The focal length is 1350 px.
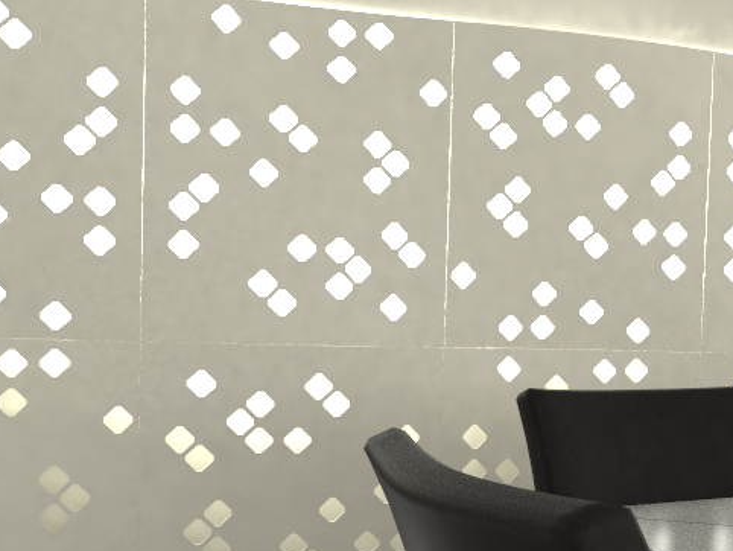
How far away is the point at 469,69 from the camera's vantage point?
275 centimetres

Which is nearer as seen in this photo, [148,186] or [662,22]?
[148,186]

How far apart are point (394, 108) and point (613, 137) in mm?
477

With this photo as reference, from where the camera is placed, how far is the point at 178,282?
102 inches

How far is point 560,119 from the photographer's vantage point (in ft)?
9.42

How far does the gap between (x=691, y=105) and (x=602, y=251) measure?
373 millimetres

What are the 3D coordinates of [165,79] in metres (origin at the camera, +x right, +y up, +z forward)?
(-0.37, 0.36, 2.59)

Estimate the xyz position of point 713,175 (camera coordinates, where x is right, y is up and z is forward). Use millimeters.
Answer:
(756, 220, 2903)

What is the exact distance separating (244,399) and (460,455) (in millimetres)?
462

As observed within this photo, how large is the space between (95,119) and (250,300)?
44cm

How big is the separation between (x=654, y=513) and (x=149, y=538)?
1.48 m

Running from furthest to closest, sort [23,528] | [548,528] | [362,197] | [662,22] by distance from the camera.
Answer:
[662,22]
[362,197]
[23,528]
[548,528]

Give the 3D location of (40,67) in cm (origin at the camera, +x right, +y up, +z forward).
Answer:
(-57, 36, 252)

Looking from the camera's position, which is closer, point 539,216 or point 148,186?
point 148,186

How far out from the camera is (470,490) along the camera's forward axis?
0.81 meters

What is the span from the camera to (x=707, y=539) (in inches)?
45.3

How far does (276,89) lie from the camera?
8.71 feet

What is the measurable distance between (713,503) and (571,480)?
23 cm

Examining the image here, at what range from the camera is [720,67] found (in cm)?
291

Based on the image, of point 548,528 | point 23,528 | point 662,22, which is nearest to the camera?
point 548,528

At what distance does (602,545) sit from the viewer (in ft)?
2.26

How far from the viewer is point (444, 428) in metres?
2.73

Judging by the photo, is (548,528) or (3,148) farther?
(3,148)
